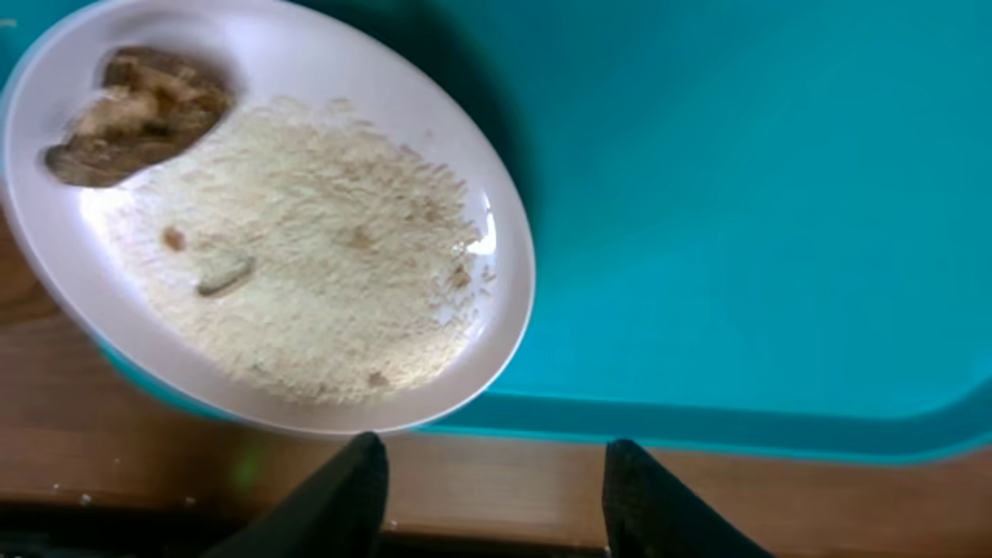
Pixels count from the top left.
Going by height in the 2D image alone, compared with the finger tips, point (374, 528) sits lower.
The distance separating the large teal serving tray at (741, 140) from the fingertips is 13.6 centimetres.
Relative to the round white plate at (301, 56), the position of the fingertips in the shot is lower.
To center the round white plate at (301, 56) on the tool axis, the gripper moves 6.1 centimetres left and 6.7 centimetres up.
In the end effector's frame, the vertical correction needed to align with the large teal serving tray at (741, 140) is 4.1 centimetres up.
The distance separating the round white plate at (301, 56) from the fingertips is 13.4 centimetres.
